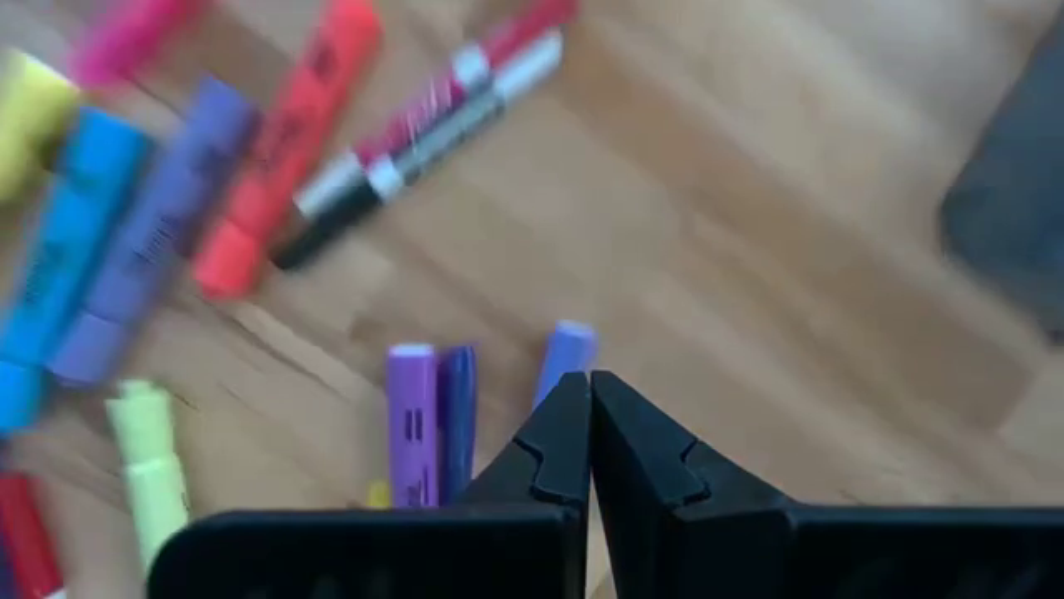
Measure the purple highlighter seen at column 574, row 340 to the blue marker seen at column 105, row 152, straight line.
18 cm.
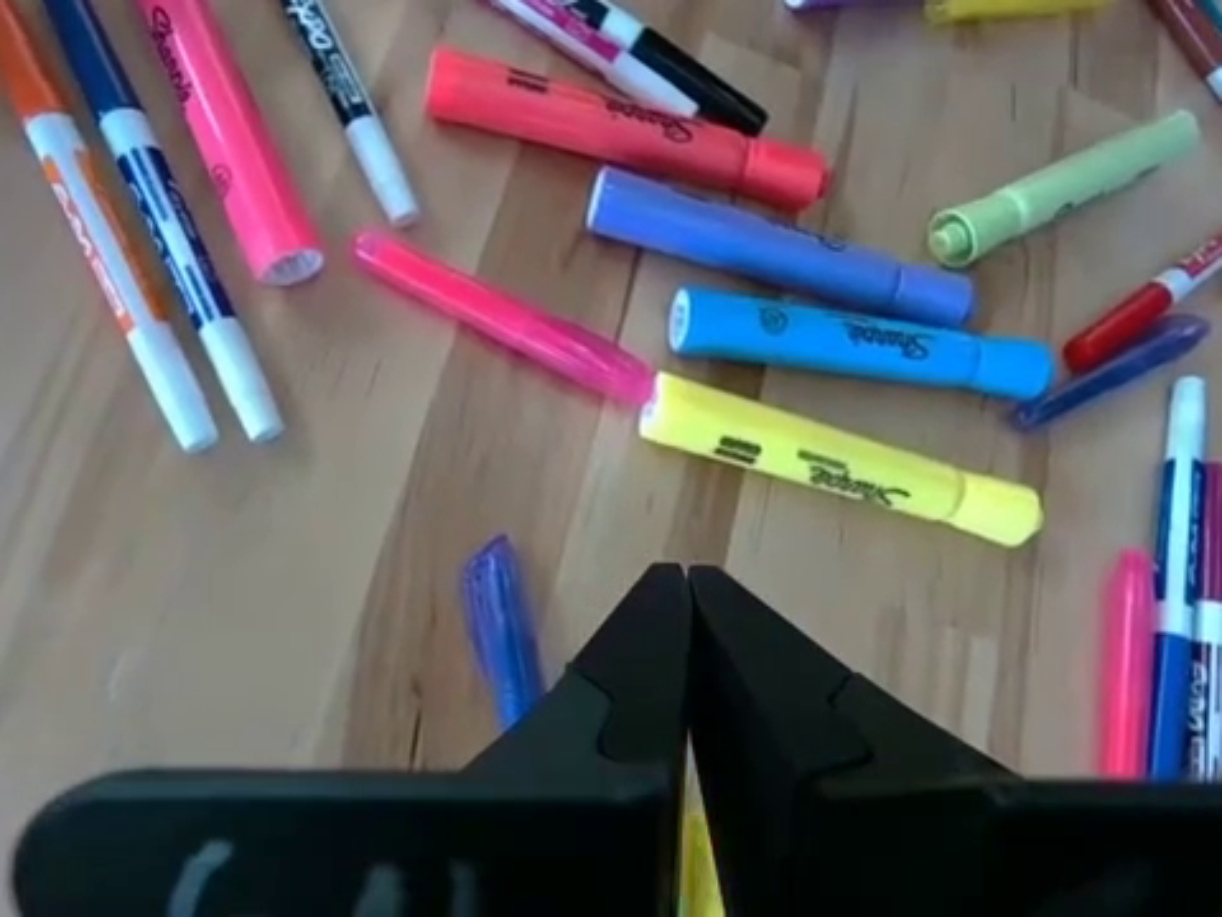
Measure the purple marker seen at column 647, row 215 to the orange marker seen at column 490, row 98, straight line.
5 cm.
